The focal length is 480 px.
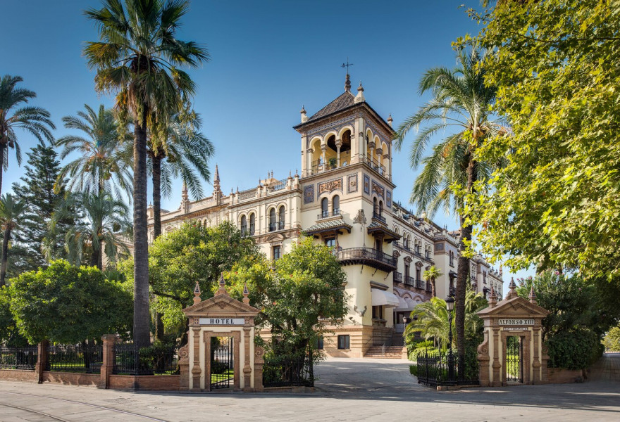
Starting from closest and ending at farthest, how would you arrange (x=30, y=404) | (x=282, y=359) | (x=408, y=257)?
(x=30, y=404)
(x=282, y=359)
(x=408, y=257)

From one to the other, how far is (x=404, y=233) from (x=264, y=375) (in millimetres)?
32703

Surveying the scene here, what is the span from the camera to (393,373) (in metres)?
24.5

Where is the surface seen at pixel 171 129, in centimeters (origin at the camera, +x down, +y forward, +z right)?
(-429, 2484, -724)

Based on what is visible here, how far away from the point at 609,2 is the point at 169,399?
15193 mm

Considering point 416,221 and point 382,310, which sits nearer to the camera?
point 382,310

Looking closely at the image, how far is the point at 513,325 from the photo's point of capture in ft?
61.1

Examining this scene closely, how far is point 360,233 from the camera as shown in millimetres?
37438

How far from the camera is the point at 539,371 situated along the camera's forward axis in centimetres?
1911

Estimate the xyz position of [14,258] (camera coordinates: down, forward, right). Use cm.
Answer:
(451, 4503, -2800)

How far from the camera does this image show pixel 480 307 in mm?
25953

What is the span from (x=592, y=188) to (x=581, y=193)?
0.22m

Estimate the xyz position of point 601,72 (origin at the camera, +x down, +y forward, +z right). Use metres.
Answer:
(-2.90, 9.97, 6.11)

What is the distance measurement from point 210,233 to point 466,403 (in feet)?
46.5

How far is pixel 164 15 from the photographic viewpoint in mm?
18469

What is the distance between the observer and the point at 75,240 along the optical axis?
31.9 m

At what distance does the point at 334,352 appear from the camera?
121ft

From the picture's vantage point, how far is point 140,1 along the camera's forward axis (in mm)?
17734

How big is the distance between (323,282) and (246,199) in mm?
25822

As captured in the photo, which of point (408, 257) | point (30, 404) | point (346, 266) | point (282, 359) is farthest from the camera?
point (408, 257)

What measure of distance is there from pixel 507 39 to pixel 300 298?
37.7 ft

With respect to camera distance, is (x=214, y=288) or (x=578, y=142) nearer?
(x=578, y=142)

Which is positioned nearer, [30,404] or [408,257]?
[30,404]
